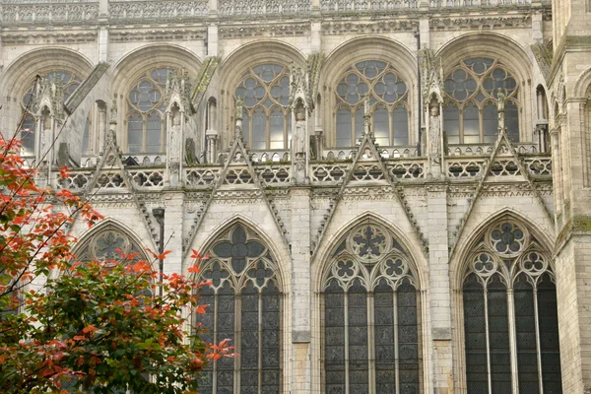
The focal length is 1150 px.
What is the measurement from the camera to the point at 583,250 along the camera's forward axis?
2669 centimetres

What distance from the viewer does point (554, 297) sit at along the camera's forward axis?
29859 millimetres

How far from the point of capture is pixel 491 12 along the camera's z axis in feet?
115

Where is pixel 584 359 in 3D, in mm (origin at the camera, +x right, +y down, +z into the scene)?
(6565, 3680, 26188)

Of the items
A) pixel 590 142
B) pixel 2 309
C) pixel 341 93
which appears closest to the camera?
pixel 2 309

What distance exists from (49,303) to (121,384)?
5.76 feet

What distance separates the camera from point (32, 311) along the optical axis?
1725 centimetres

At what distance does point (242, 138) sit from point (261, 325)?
533cm

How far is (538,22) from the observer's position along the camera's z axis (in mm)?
34656

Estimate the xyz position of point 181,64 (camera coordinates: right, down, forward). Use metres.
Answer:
(-3.62, -4.22, 36.72)

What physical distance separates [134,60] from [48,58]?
2767 millimetres

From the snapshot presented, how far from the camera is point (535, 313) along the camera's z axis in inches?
1172

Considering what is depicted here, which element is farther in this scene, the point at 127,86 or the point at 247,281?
the point at 127,86

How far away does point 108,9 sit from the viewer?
36.4 metres

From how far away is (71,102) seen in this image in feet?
109

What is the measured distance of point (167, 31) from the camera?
36.1m

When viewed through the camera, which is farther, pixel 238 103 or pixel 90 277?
pixel 238 103

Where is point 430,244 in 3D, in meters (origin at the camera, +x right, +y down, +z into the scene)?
(3.54, 1.25, 30.16)

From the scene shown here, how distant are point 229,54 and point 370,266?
9.10 m

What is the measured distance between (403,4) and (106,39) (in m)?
9.30

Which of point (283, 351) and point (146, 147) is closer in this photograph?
point (283, 351)

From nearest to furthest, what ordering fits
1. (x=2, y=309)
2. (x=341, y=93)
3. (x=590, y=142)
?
(x=2, y=309) → (x=590, y=142) → (x=341, y=93)

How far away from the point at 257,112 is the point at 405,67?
4.80m
